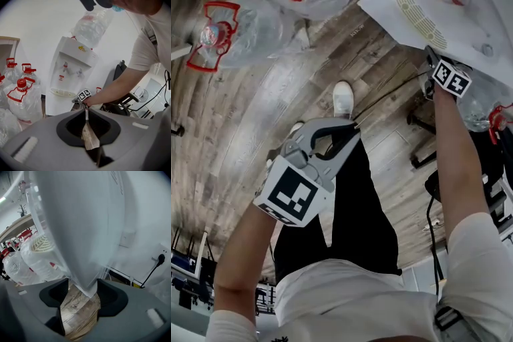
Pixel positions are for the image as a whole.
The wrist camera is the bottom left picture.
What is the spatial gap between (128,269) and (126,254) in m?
0.116

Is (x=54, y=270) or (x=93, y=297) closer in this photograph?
(x=93, y=297)

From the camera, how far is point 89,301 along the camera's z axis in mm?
319

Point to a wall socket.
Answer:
(165,248)

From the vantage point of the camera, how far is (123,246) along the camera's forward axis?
0.817ft

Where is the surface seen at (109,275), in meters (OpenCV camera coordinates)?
(0.224, 0.178, 0.443)

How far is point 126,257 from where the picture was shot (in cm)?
26.6

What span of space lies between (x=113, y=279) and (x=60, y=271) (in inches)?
19.58

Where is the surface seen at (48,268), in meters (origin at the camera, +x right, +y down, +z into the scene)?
(-0.289, 0.093, 0.339)

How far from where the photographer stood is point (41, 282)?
1.274 ft

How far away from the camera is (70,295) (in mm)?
364

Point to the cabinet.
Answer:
[82, 221]

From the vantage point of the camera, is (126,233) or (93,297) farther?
(93,297)

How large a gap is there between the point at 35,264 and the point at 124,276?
0.669 meters

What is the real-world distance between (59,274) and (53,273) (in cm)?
6.9

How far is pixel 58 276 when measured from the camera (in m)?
0.446

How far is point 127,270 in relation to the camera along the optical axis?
0.987 ft

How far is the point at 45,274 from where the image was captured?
34.7 centimetres
